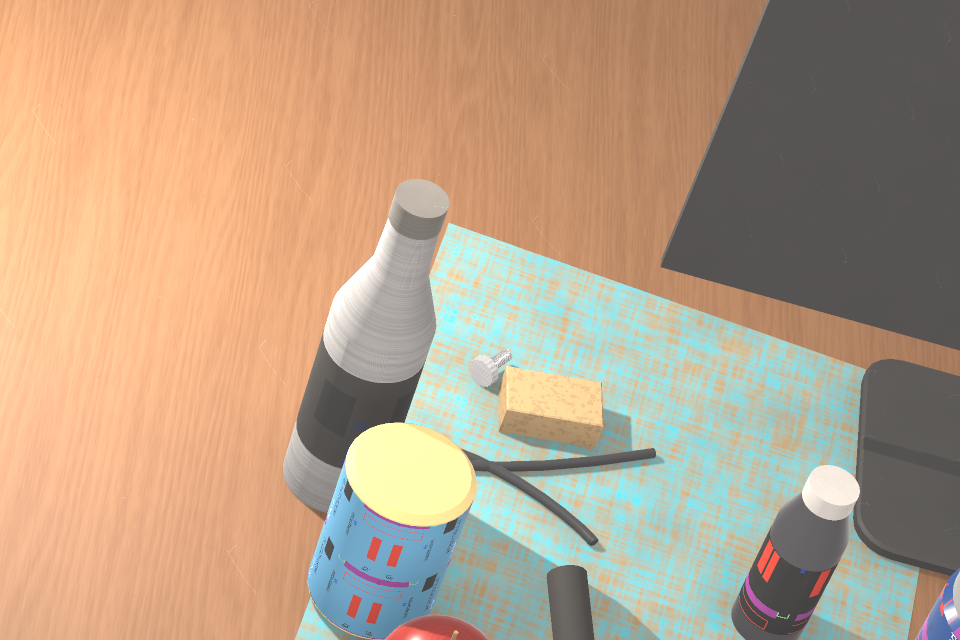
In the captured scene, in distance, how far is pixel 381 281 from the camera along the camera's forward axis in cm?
168.5

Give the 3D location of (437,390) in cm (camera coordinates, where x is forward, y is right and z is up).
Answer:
(188.7, -2.6, -4.3)

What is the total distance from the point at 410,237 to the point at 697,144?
49.5 cm

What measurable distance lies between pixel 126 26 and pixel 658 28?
389 millimetres

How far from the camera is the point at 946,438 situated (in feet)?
6.412

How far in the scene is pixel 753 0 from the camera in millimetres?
2239

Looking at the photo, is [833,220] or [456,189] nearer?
[833,220]

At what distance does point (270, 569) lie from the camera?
1.756m

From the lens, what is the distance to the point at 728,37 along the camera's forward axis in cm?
220.1

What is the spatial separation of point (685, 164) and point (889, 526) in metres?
0.330

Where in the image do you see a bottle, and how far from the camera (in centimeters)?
(797, 558), 175.1 centimeters

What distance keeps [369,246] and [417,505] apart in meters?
0.330

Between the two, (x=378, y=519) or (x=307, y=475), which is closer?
(x=378, y=519)

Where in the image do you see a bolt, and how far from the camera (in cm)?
[488,367], 188.5 cm

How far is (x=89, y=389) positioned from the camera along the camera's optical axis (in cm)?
181.7

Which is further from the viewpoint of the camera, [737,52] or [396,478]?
[737,52]

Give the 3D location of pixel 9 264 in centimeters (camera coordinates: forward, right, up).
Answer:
(187.2, -28.6, 3.4)

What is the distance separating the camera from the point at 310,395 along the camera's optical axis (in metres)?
1.754

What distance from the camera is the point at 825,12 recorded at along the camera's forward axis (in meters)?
1.703
